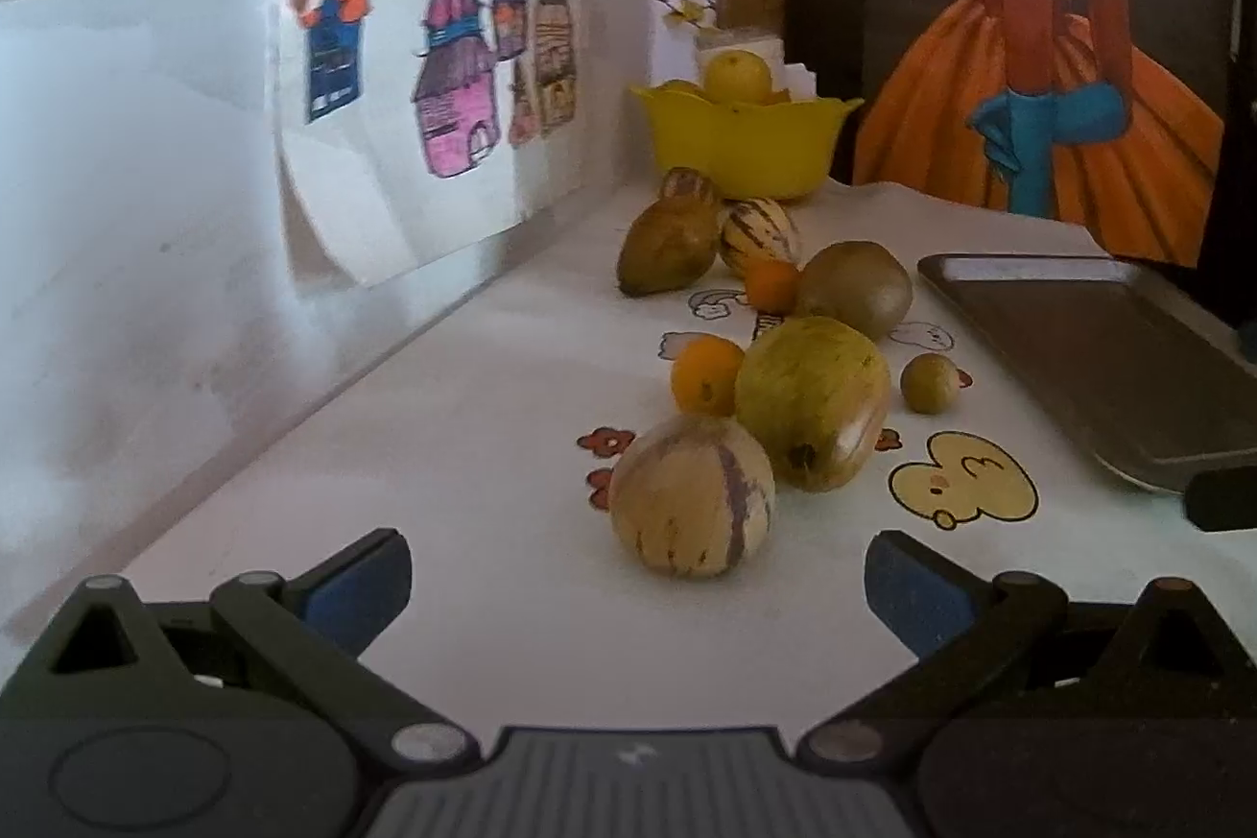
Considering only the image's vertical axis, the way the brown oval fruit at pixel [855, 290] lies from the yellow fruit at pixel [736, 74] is down.
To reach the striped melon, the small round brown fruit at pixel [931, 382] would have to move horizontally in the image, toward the left.
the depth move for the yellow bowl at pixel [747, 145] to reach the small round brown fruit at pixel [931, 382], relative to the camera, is closer
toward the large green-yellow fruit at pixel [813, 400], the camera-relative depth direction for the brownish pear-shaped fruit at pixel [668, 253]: closer
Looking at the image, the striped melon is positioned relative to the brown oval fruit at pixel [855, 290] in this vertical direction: down.
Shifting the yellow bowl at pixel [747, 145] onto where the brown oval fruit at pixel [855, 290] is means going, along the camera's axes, 15 millimeters to the right, 149 millimeters down and 240 millimeters back.
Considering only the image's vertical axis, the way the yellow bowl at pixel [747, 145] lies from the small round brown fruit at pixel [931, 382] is up.
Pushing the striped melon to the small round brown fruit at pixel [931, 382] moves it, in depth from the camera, farther
